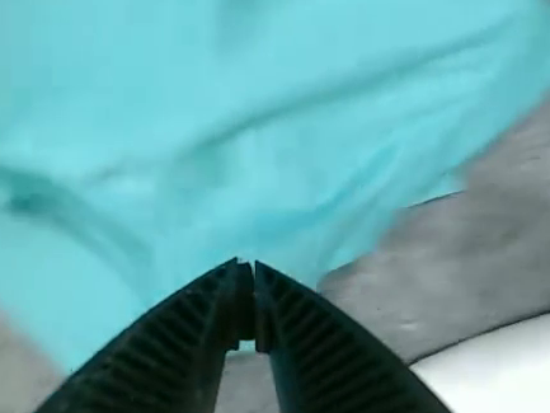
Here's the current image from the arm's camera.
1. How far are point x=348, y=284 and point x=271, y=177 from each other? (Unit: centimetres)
My estimate is 4.9 centimetres.
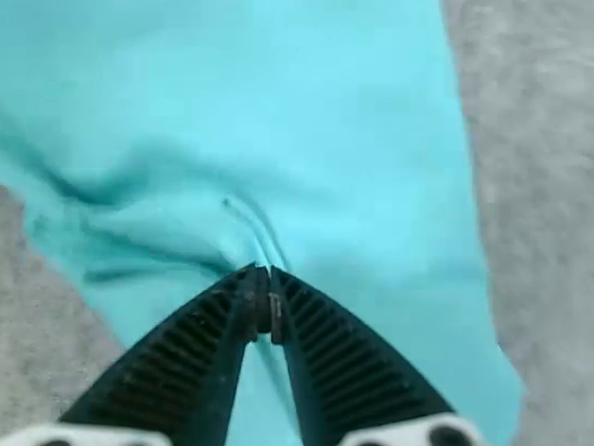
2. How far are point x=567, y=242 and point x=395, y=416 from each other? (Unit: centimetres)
My estimate is 12.1 centimetres.
